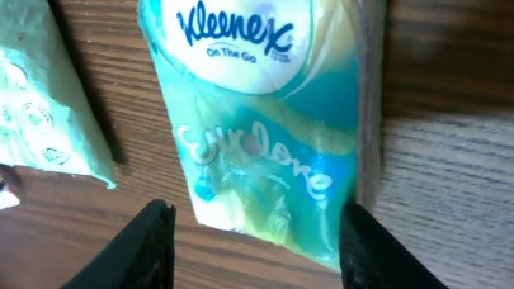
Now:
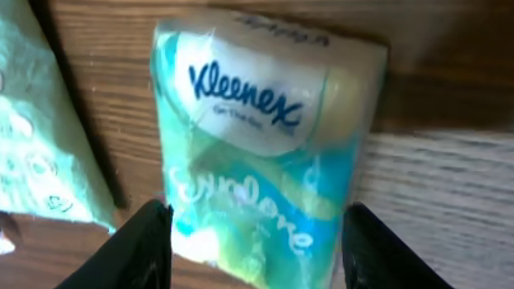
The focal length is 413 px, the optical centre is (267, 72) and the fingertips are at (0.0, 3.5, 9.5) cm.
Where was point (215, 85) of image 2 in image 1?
[203, 26]
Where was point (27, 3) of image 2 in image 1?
out of view
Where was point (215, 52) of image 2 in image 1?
out of view
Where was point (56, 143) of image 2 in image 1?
[51, 94]
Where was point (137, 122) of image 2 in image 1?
[133, 74]
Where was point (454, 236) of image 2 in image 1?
[455, 194]
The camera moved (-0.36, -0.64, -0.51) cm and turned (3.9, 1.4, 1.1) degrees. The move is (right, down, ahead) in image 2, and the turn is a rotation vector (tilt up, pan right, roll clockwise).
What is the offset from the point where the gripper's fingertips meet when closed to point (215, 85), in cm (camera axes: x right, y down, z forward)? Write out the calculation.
Match in image 1: (203, 26)
Lens distortion: small
With the camera's turn undone = (203, 26) rotated by (-3.9, -1.4, -1.1) degrees = (192, 55)
Shift in y = 55 − 85 = -30 px
Pixels from centre = 55 − 72 = -17 px
Depth = (focal length × move down − pixels from centre × move ahead) / shift = (413 × (-0.64) − (-17) × (-0.51)) / (-30) = (-264.32 − 8.67) / (-30) = -272.99 / (-30) = 9.1 cm
Right of the camera = (x − centre x) × depth / focal length = (215 − 267) × 9.1 / 413 = -1.1 cm
Down from the camera = (y − centre y) × depth / focal length = (85 − 72) × 9.1 / 413 = 0.3 cm
Offset = (right, down, depth) − fingertips = (-1.1, 0.3, 9.1) − (0.0, 3.5, 9.5) = (-1.1, -3.2, -0.4) cm
Between the fingers? no
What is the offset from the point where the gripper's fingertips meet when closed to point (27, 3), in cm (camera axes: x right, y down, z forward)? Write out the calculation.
Match in image 1: out of view, so can't triangulate
Depth by eye ≈ 14.0 cm
Right of the camera = (x − centre x) × depth / focal length = (27 − 267) × 14.0 / 413 = -8.1 cm
Down from the camera = (y − centre y) × depth / focal length = (3 − 72) × 14.0 / 413 = -2.3 cm
Offset = (right, down, depth) − fingertips = (-8.1, -2.3, 14.0) − (0.0, 3.5, 9.5) = (-8.1, -5.8, 4.5) cm
Between the fingers? no
